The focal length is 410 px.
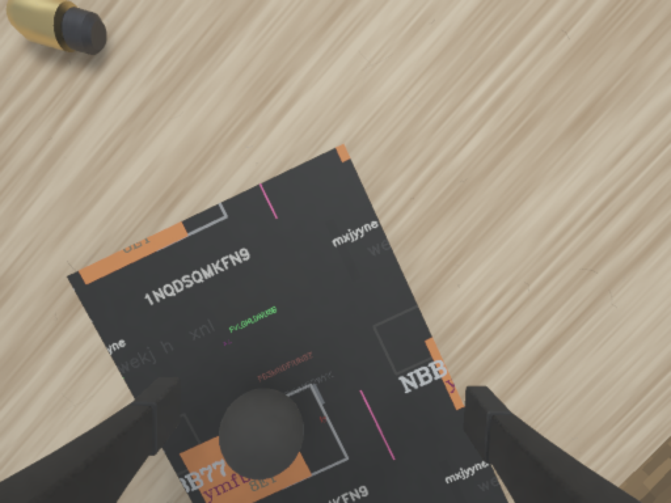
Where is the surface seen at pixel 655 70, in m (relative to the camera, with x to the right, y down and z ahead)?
(0.164, -0.093, 0.212)

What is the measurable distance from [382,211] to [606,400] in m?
0.164

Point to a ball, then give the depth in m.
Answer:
(261, 434), 0.179 m

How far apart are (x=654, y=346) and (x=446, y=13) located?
21.0 centimetres

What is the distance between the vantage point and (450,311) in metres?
0.223

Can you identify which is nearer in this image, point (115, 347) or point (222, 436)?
point (222, 436)

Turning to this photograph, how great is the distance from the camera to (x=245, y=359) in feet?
0.701

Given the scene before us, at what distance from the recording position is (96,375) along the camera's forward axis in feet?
0.733

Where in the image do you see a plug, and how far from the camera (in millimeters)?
[58,25], 187 millimeters

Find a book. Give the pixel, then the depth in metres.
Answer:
(298, 330), 0.213 metres

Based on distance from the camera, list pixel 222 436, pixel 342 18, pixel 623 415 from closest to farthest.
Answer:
pixel 222 436 → pixel 342 18 → pixel 623 415

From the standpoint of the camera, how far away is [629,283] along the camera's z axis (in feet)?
0.734

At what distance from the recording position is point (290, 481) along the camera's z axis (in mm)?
221

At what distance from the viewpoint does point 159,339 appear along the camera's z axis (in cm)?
21.2

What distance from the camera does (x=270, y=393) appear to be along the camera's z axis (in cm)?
19.5

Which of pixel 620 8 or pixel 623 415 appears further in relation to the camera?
pixel 623 415

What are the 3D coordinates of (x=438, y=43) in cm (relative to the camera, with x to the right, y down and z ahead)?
(5.2, -10.5, 20.8)

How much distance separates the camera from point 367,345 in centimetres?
21.4

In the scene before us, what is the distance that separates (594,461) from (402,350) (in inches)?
5.21

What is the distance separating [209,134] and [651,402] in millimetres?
282
